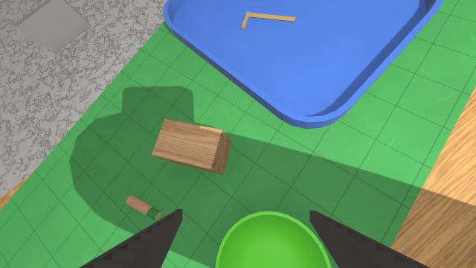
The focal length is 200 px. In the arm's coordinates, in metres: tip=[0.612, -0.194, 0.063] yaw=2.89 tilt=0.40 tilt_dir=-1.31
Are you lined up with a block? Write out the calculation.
Block: at (193, 146)
Where the gripper would land: (260, 207)
Offset right in the picture ≈ -0.061 m
Offset up in the picture ≈ 0.059 m
Picture right, in the arm's axes = (cos(yaw), sin(yaw)) = (cos(2.89), sin(2.89)) = (-0.969, 0.249)
Picture up, in the arm's axes = (-sin(yaw), cos(yaw)) = (-0.249, -0.969)
Move = offset right × picture right + offset up × picture up = -0.061 × (-0.969, 0.249) + 0.059 × (-0.249, -0.969) = (0.044, -0.072) m
Goal = tip + move = (0.612, -0.194) + (0.044, -0.072) = (0.656, -0.266) m
Length of the move = √(0.044² + (-0.072)²) = 0.084 m
Lined up (within 0.02 m)? 0.084 ≥ 0.02, so no
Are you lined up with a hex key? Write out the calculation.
Hex key: at (266, 17)
Where the gripper would land: (260, 207)
Offset right in the picture ≈ 0.016 m
Offset up in the picture ≈ 0.254 m
Picture right, in the arm's axes = (cos(yaw), sin(yaw)) = (cos(2.89), sin(2.89)) = (-0.969, 0.249)
Picture up, in the arm's axes = (-sin(yaw), cos(yaw)) = (-0.249, -0.969)
Move = offset right × picture right + offset up × picture up = 0.016 × (-0.969, 0.249) + 0.254 × (-0.249, -0.969) = (-0.079, -0.242) m
Goal = tip + move = (0.612, -0.194) + (-0.079, -0.242) = (0.533, -0.436) m
Length of the move = √((-0.079)² + (-0.242)²) = 0.255 m
Lined up (within 0.02 m)? 0.255 ≥ 0.02, so no
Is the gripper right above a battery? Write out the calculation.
Battery: at (143, 208)
Where the gripper would land: (260, 207)
Offset right in the picture ≈ -0.132 m
Offset up in the picture ≈ -0.002 m
Picture right, in the arm's axes = (cos(yaw), sin(yaw)) = (cos(2.89), sin(2.89)) = (-0.969, 0.249)
Picture up, in the arm's axes = (-sin(yaw), cos(yaw)) = (-0.249, -0.969)
Move = offset right × picture right + offset up × picture up = -0.132 × (-0.969, 0.249) + (-0.002) × (-0.249, -0.969) = (0.128, -0.031) m
Goal = tip + move = (0.612, -0.194) + (0.128, -0.031) = (0.740, -0.225) m
Length of the move = √(0.128² + (-0.031)²) = 0.132 m
Lined up (within 0.02 m)? 0.132 ≥ 0.02, so no
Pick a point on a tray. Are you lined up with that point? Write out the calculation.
Tray: at (300, 49)
Where the gripper would land: (260, 207)
Offset right in the picture ≈ 0.058 m
Offset up in the picture ≈ 0.196 m
Picture right, in the arm's axes = (cos(yaw), sin(yaw)) = (cos(2.89), sin(2.89)) = (-0.969, 0.249)
Picture up, in the arm's axes = (-sin(yaw), cos(yaw)) = (-0.249, -0.969)
Move = offset right × picture right + offset up × picture up = 0.058 × (-0.969, 0.249) + 0.196 × (-0.249, -0.969) = (-0.105, -0.175) m
Goal = tip + move = (0.612, -0.194) + (-0.105, -0.175) = (0.507, -0.369) m
Length of the move = √((-0.105)² + (-0.175)²) = 0.204 m
Lined up (within 0.02 m)? 0.204 ≥ 0.02, so no
